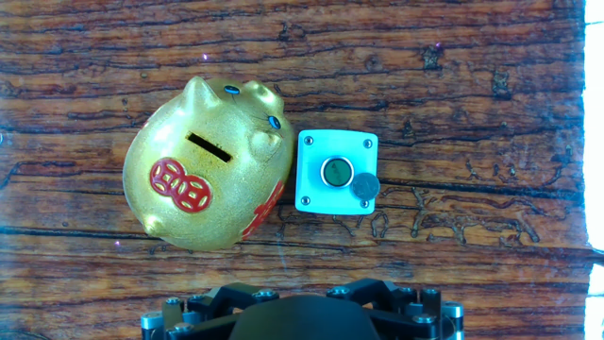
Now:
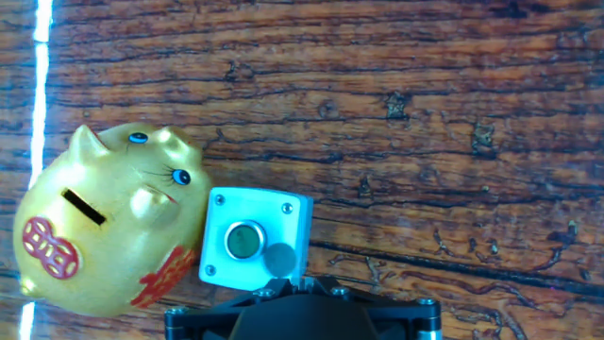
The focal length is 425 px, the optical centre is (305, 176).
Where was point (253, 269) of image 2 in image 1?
[343, 196]
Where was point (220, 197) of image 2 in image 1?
[309, 138]
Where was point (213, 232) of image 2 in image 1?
[305, 168]
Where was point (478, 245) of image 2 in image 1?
[501, 169]
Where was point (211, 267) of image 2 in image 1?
[306, 198]
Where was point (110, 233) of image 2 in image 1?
[236, 169]
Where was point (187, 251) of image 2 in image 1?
[282, 187]
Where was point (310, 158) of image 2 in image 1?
[360, 106]
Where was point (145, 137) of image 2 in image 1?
[237, 89]
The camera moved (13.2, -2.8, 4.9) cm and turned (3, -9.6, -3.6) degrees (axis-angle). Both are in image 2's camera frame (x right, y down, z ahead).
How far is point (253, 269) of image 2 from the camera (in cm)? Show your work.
Match in image 1: (343, 196)
Lens distortion: small
Without the rotation = (343, 196) rotated by (-3, 9.6, 3.6) degrees = (415, 224)
Disparity in x = 415 - 253 = 162 px
Pixels from centre = 415 - 305 = 110 px
Depth = (focal length * move right - pixels from centre * move ahead) / disparity = (425 * 13.2 - 110 * 4.9) / 162 = (5610 - 539) / 162 = 5071 / 162 = 31.3 cm
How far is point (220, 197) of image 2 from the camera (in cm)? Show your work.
Match in image 1: (309, 138)
Lens distortion: small
Without the rotation = (309, 138) rotated by (-3, 9.6, 3.6) degrees = (383, 163)
Disparity in x = 383 - 220 = 163 px
Pixels from centre = 383 - 305 = 78 px
Depth = (focal length * move right - pixels from centre * move ahead) / disparity = (425 * 13.2 - 78 * 4.9) / 163 = (5610 - 382.2) / 163 = 5227.8 / 163 = 32.1 cm
